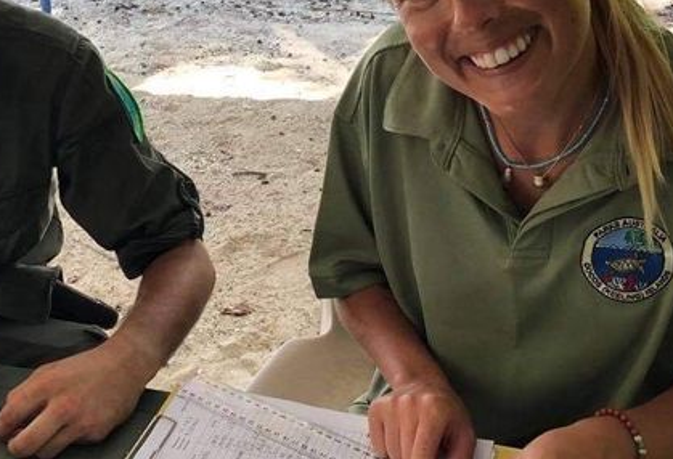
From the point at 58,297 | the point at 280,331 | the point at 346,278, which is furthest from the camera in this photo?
the point at 280,331

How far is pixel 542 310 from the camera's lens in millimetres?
1499

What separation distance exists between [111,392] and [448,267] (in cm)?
50

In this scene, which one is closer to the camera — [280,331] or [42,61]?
[42,61]

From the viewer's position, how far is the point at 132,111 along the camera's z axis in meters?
1.86

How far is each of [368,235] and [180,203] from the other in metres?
0.37

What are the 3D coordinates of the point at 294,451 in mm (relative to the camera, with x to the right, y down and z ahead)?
(-51, 268, 1309)

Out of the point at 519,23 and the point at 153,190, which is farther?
the point at 153,190

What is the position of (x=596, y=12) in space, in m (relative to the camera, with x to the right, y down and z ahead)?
(0.34, -0.29, 1.48)

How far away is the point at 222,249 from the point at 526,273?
7.07 ft

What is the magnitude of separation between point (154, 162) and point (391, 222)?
47 centimetres

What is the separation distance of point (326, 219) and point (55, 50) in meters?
0.55

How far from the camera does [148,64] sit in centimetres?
494

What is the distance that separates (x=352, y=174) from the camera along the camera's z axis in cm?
165

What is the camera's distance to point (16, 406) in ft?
4.33

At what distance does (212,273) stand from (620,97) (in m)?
0.74

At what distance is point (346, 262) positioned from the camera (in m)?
1.66

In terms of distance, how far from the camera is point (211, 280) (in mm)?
1814

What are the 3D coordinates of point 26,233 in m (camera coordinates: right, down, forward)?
(-0.56, 0.01, 1.92)

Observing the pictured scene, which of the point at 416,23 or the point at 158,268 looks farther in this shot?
the point at 158,268

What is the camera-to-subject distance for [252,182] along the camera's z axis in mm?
3940

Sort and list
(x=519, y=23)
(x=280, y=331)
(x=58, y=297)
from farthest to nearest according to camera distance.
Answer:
(x=280, y=331) > (x=58, y=297) > (x=519, y=23)

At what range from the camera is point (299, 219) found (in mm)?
3712
